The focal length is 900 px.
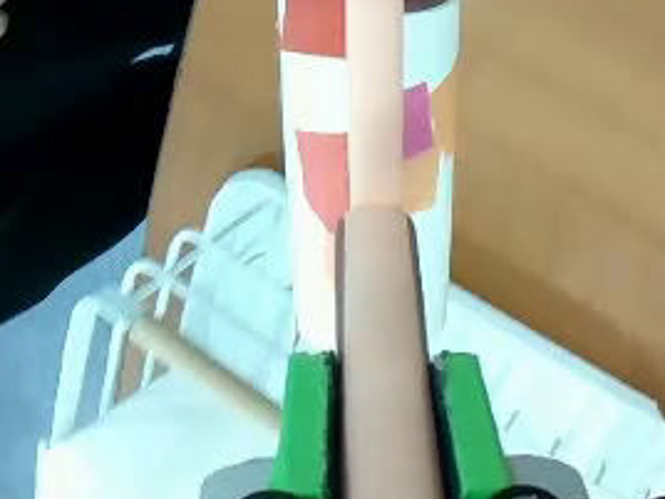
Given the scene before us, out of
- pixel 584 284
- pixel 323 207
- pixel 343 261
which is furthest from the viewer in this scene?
pixel 584 284

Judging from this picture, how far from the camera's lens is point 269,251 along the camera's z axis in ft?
1.525

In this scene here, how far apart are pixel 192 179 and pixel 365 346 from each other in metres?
0.403

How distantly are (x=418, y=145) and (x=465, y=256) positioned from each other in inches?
10.68

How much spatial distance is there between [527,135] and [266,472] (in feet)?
1.028

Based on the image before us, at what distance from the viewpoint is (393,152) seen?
0.176 meters

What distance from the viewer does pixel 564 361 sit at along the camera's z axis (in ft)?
1.379

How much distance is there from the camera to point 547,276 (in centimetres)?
43.3

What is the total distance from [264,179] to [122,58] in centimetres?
32.8

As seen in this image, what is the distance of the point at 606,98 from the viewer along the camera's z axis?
37.7cm

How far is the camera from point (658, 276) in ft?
1.313

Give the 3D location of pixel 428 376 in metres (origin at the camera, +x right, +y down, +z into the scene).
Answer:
(0.014, 0.019, 0.137)

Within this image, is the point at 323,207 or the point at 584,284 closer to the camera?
the point at 323,207

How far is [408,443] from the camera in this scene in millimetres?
124

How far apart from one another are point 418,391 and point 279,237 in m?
0.330

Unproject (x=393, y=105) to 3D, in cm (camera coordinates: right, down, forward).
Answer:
(1.2, -2.8, 17.7)

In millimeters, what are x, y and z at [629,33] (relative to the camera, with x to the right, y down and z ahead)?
(125, -90, 358)

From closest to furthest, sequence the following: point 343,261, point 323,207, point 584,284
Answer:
point 343,261 < point 323,207 < point 584,284

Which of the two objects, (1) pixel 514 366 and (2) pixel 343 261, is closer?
(2) pixel 343 261

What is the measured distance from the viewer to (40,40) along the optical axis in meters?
0.646

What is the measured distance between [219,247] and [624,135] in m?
0.212

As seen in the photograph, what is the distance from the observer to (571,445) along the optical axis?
422mm
